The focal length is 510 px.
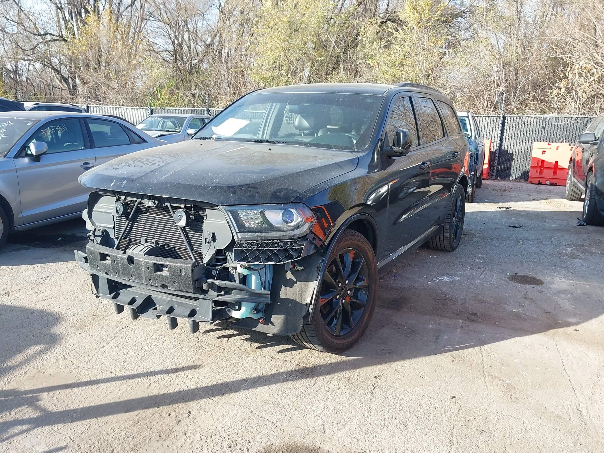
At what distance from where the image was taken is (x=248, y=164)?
11.8 feet

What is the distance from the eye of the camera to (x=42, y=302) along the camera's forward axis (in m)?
4.65

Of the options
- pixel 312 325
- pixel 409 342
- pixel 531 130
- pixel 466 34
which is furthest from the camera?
pixel 466 34

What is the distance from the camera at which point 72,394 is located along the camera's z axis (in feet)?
10.5

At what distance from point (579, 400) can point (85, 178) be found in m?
3.69

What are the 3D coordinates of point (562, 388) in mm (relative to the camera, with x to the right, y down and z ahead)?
(1770, 1103, 3442)

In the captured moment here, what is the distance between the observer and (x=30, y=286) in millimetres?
5043

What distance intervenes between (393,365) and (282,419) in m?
1.03

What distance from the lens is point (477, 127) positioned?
453 inches

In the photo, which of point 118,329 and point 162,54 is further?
point 162,54

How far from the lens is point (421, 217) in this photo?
17.1 ft

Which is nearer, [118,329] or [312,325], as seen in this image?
[312,325]

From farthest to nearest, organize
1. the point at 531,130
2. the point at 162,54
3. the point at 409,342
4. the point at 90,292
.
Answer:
the point at 162,54, the point at 531,130, the point at 90,292, the point at 409,342

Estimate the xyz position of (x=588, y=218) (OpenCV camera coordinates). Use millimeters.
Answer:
(4744, -130, 8444)

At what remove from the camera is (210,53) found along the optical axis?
87.6 feet

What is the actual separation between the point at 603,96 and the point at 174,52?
817 inches

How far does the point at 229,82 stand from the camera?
24.2 meters

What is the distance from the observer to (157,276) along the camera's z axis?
10.6 ft

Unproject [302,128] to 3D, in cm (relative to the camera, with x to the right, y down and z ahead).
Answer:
(0, -86, 450)

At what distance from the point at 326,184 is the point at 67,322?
2516mm

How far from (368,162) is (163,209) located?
5.30 feet

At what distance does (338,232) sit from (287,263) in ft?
1.56

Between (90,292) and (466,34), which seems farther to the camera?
(466,34)
